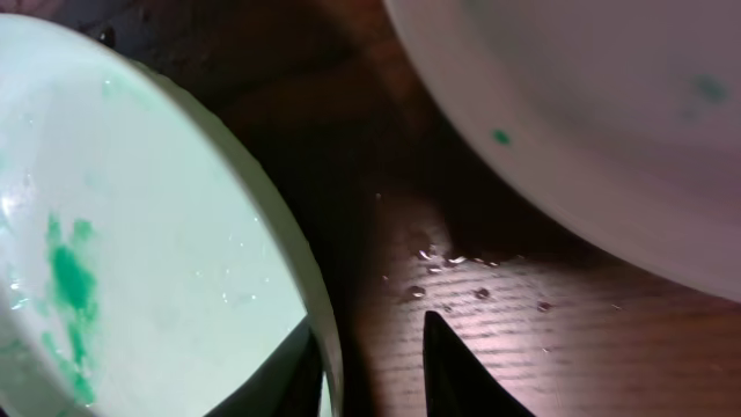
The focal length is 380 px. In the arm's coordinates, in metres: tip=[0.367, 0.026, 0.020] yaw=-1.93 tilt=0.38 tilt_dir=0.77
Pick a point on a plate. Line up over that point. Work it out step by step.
Plate: pixel (116, 232)
Where the gripper would land: (398, 292)
Error right in the picture ~ -0.096 m
Error up in the picture ~ 0.015 m
Picture right, in the arm's axes = (cos(yaw), sin(yaw)) = (cos(-1.93), sin(-1.93)) = (-0.352, -0.936)
Picture up, in the arm's axes = (-sin(yaw), cos(yaw)) = (0.936, -0.352)
Move = error right * picture right + error up * picture up = -0.096 * (-0.352, -0.936) + 0.015 * (0.936, -0.352) = (0.048, 0.085) m
Target = tip + move = (0.367, 0.026) + (0.048, 0.085) = (0.415, 0.111) m
Distance to move = sqrt(0.048**2 + 0.085**2) = 0.098 m
Lined up to begin with (within 0.02 m)? 0.098 >= 0.02, so no
